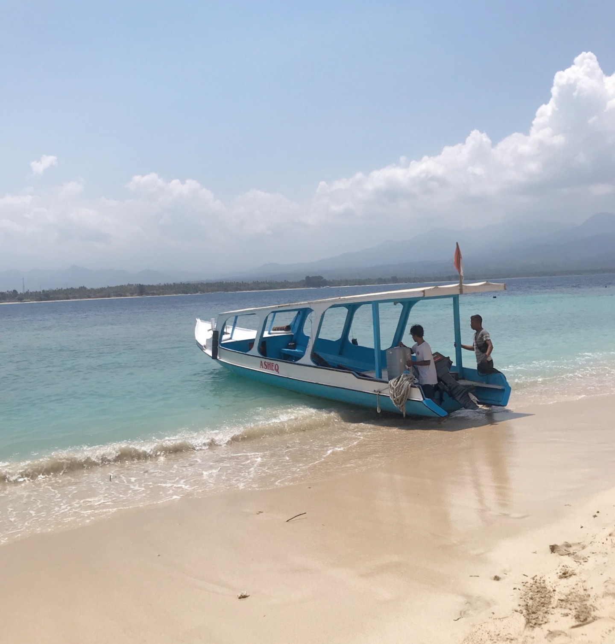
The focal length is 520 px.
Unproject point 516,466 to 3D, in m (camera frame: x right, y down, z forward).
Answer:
(2.56, 1.77, 6.35)

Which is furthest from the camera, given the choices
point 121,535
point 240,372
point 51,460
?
point 240,372

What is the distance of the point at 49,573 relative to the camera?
4.75m

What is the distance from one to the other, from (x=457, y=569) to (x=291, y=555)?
4.75ft

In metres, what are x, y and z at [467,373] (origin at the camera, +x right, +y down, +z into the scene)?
(3.13, 1.00, 10.15)

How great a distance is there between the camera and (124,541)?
5297 mm

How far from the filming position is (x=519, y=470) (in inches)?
244

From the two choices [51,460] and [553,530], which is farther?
[51,460]

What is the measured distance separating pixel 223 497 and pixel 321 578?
243 cm

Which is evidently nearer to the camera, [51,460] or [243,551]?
[243,551]

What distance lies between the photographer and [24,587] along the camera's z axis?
179 inches

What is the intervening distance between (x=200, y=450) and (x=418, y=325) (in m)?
4.25

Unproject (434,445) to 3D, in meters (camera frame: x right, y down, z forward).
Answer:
(1.90, 1.84, 7.80)

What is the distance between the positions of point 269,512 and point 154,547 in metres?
1.24

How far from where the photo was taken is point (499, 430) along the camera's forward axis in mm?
8133

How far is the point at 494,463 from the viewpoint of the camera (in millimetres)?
6582

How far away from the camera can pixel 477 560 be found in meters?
4.09

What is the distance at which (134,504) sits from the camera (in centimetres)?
634

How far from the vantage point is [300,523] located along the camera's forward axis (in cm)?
530

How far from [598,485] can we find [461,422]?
11.6 feet

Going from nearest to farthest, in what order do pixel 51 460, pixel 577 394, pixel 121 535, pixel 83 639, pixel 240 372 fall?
pixel 83 639 → pixel 121 535 → pixel 51 460 → pixel 577 394 → pixel 240 372

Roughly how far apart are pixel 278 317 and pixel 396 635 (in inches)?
981
